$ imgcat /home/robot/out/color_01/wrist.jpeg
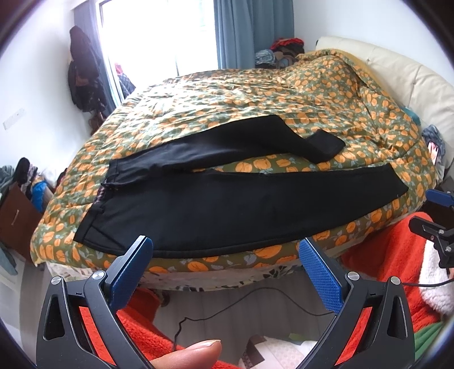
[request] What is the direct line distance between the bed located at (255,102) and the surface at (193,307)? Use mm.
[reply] About 1035mm
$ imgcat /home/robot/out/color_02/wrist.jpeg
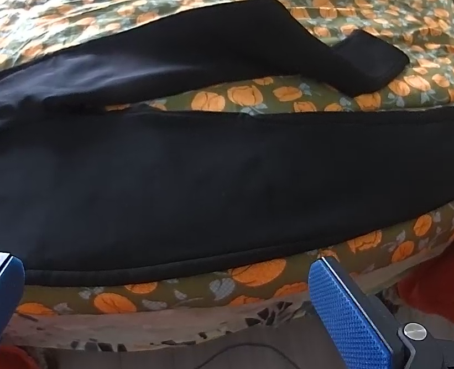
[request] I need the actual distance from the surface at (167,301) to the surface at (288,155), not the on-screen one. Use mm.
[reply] About 199mm
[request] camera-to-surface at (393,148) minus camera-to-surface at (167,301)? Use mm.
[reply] About 106mm
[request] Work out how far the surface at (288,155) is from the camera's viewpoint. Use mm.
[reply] About 375mm
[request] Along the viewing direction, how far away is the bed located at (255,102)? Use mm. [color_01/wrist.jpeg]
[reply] About 849mm
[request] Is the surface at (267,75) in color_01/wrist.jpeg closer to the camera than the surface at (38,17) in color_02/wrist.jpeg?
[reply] No
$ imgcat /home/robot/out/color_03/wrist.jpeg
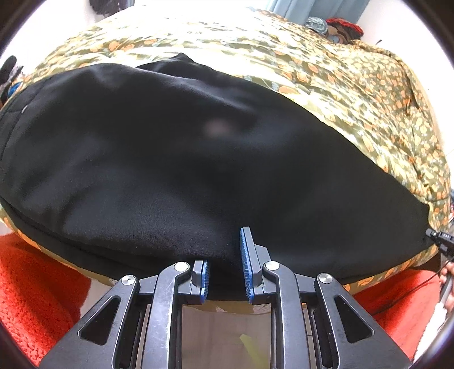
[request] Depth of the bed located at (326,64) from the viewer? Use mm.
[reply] About 509mm
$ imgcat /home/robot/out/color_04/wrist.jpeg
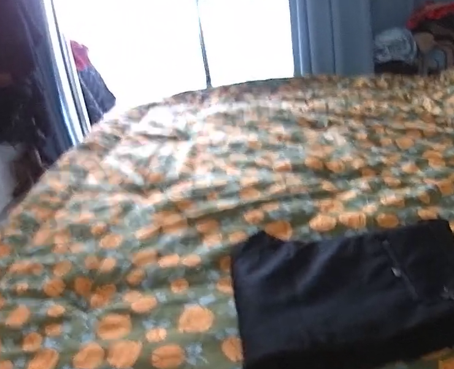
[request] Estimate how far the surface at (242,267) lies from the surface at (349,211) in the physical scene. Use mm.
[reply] About 244mm
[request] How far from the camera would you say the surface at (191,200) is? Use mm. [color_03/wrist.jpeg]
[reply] About 118mm
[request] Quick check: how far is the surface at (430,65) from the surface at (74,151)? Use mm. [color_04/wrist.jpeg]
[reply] About 2176mm
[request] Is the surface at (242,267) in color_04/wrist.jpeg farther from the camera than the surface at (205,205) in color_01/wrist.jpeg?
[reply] Yes
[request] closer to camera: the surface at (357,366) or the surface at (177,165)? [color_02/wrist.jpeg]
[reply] The surface at (357,366)
